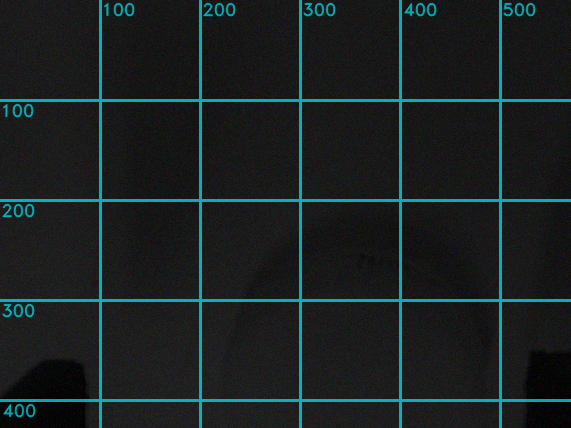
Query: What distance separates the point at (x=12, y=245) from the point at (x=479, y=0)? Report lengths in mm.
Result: 77 millimetres
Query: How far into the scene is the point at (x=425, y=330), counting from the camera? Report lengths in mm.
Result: 126 millimetres
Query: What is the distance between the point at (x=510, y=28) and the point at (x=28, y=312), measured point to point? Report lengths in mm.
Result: 84 millimetres
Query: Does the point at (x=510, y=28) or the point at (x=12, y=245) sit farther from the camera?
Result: the point at (x=12, y=245)
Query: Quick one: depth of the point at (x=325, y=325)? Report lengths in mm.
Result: 127 millimetres
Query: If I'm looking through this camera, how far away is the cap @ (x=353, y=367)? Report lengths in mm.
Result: 129 millimetres
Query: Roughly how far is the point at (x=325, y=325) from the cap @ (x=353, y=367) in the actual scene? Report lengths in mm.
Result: 8 millimetres
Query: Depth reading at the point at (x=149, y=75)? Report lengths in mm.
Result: 126 millimetres
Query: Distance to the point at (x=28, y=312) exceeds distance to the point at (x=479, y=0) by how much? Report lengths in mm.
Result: 30 millimetres
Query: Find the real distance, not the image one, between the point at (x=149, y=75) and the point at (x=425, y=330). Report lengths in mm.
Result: 52 millimetres
